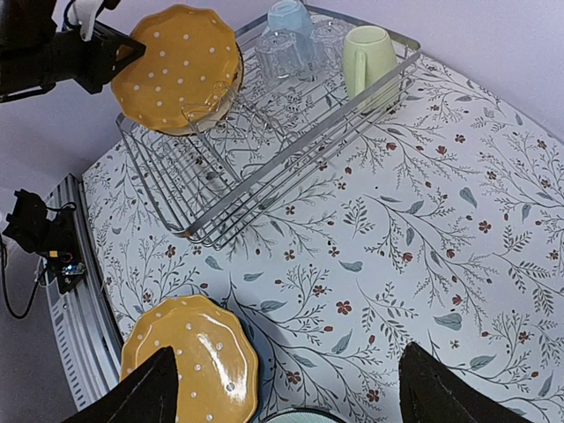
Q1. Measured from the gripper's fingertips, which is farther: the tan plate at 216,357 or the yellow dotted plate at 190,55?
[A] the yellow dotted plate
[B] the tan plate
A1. [A] the yellow dotted plate

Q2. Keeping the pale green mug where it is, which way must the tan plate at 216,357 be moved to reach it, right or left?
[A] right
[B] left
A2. [A] right

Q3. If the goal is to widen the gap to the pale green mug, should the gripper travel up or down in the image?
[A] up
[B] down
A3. [B] down

